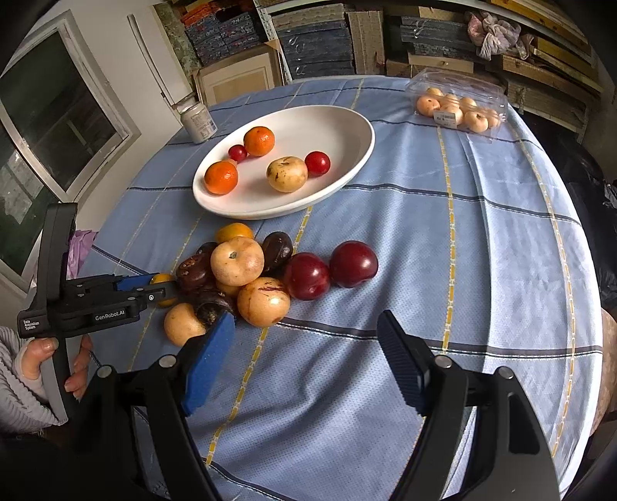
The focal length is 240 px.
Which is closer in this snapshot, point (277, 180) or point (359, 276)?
point (359, 276)

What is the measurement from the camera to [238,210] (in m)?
0.272

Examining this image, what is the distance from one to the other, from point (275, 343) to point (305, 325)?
3.1 cm

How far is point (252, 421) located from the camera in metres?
0.156

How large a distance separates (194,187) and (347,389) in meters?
0.295

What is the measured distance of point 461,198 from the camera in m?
0.217

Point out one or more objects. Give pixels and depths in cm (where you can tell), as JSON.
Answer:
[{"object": "white wall", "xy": [115, 58]}, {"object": "bench", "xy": [501, 239], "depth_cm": 17.9}, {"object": "window", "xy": [50, 127]}]

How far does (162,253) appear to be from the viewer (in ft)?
0.960

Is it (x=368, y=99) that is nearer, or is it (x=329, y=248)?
(x=329, y=248)

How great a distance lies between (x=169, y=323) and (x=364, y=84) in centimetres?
56.7

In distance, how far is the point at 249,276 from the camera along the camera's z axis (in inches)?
7.17

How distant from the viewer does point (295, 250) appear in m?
0.236

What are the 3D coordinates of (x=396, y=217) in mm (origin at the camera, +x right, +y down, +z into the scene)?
(93, -36, 227)

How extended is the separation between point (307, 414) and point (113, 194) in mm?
1429

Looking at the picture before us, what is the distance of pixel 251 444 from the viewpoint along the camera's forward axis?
0.146 m

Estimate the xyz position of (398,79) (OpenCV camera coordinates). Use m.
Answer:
(0.216, -0.402, 0.404)

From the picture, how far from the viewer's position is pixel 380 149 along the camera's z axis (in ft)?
0.947

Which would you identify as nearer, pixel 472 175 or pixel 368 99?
pixel 472 175
